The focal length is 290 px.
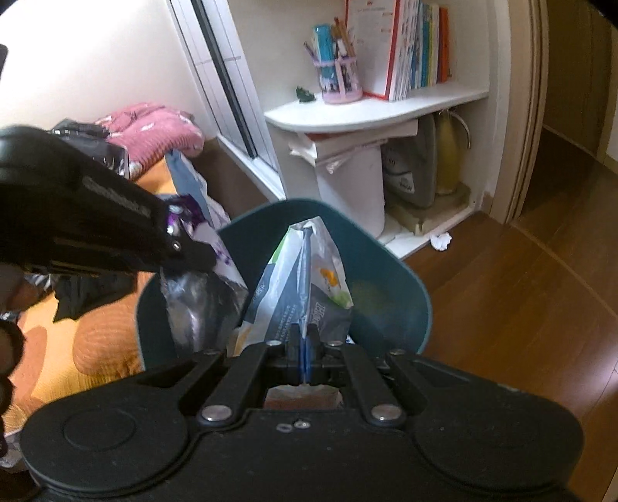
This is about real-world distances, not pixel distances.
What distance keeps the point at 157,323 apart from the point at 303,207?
0.653 feet

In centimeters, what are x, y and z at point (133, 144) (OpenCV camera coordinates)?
(-44.0, -30.5, 59.7)

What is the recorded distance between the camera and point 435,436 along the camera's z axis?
0.046 metres

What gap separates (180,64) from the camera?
1.230 metres

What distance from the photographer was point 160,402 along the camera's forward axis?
56mm

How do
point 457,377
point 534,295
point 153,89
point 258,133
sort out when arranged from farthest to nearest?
point 153,89 > point 258,133 > point 534,295 > point 457,377

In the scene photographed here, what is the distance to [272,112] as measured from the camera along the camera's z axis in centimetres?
61.8

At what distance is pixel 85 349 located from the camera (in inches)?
12.37

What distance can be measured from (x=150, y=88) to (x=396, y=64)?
1.421 metres

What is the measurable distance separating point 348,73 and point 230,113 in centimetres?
72.6

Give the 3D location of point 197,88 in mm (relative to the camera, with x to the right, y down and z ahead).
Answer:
(-624, -1018, 1365)

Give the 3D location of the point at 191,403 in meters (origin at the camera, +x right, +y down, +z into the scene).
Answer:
(-0.029, 0.036, 0.063)

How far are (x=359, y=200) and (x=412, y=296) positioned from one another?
0.552 metres

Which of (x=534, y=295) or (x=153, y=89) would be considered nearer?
(x=534, y=295)

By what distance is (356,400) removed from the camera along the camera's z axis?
0.064 meters

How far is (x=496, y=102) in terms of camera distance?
1.811 ft

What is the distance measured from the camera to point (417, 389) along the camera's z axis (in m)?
0.065

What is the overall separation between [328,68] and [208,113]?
1233mm

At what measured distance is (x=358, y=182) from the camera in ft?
2.258

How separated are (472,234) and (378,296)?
2.241 feet

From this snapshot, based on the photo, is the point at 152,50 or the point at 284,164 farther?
the point at 152,50

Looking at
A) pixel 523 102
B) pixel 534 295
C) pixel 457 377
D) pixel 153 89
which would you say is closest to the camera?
pixel 457 377

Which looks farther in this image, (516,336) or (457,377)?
(516,336)
